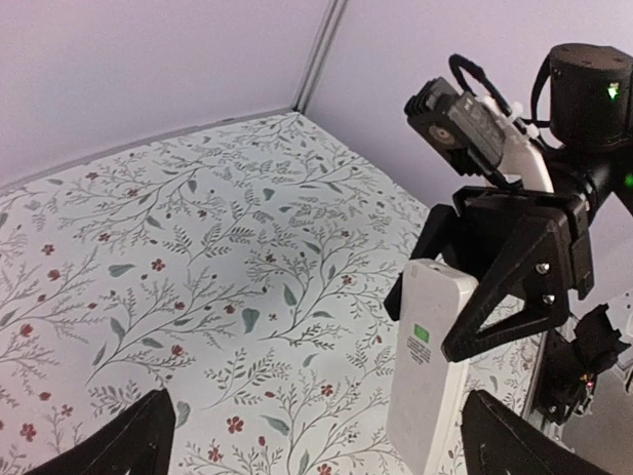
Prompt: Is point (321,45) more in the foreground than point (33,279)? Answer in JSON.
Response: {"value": false}

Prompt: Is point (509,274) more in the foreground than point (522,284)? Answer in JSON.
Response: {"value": true}

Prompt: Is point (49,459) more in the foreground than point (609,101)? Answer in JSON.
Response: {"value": false}

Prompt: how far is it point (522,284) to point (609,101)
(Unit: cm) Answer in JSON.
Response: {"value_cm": 12.7}

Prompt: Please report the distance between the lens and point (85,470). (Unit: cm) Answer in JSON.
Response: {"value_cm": 5.0}

